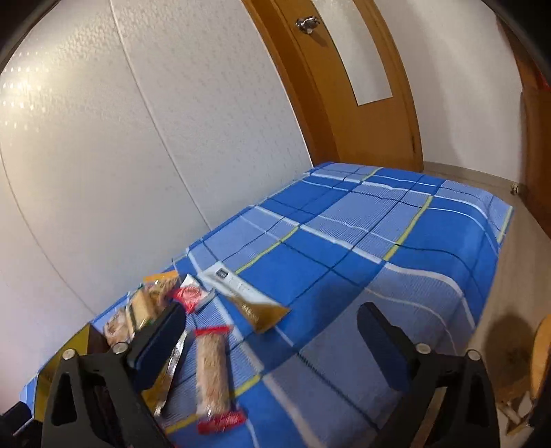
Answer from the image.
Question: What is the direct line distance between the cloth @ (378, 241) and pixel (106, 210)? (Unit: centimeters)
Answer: 49.9 centimetres

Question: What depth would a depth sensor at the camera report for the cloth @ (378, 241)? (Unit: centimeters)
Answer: 24.6 centimetres

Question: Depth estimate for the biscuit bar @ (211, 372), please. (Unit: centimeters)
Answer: 17.0 centimetres

